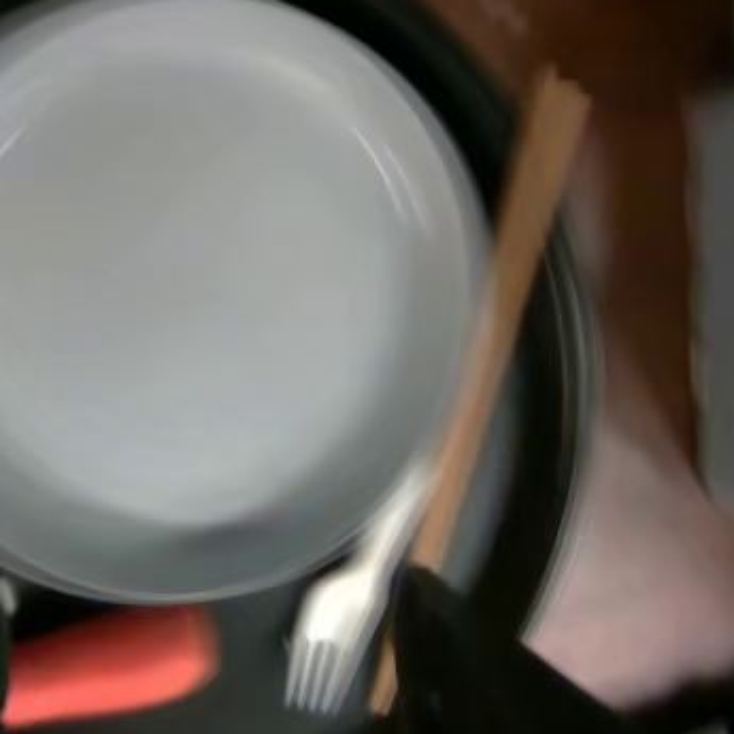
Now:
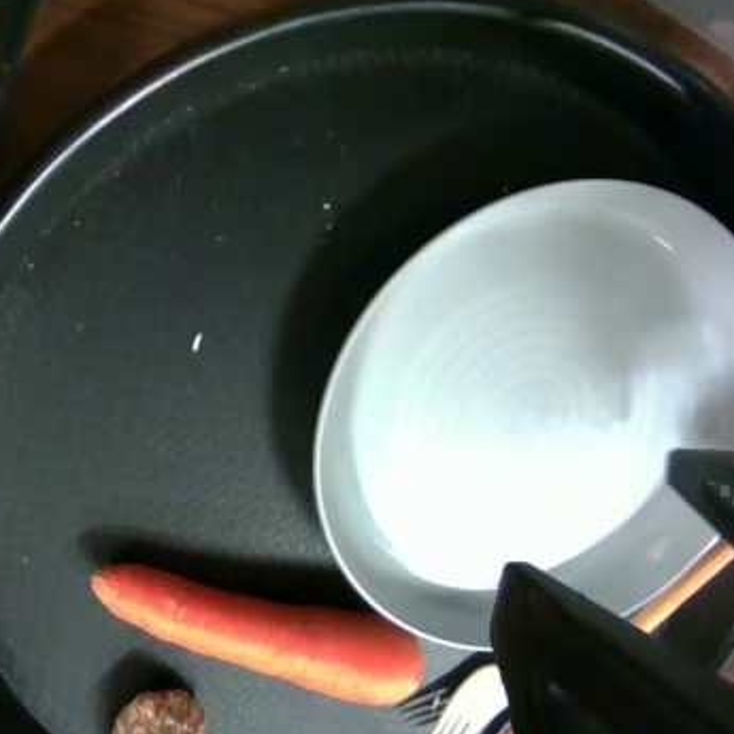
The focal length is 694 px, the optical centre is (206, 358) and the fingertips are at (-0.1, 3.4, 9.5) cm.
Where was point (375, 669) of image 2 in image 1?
[133, 670]
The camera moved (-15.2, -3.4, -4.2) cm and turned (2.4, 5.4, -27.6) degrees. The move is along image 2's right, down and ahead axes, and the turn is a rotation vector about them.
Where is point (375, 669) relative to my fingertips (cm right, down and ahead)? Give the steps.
Same point in image 1: (133, 670)
Lens distortion: small
Without the rotation = (133, 670) rotated by (-2.4, -5.4, 27.6) degrees = (-84, 624)
Disparity in x = -84 - 375 = -459 px
Pixels from centre = -84 - 206 = -290 px
Depth = (focal length * move right - pixels from centre * move ahead) / disparity = (694 * (-15.2) - (-290) * (-4.2)) / (-459) = (-10548.8 - 1218) / (-459) = -11766.8 / (-459) = 25.6 cm
Right of the camera = (x - centre x) * depth / focal length = (375 - 206) * 25.6 / 694 = 6.2 cm
Down from the camera = (y - centre y) * depth / focal length = (669 - 358) * 25.6 / 694 = 11.5 cm
From the fingertips = (right, down, depth) - fingertips = (6.2, 11.5, 25.6) - (-0.1, 3.4, 9.5) = (6.3, 8.1, 16.1) cm
Between the fingers? no
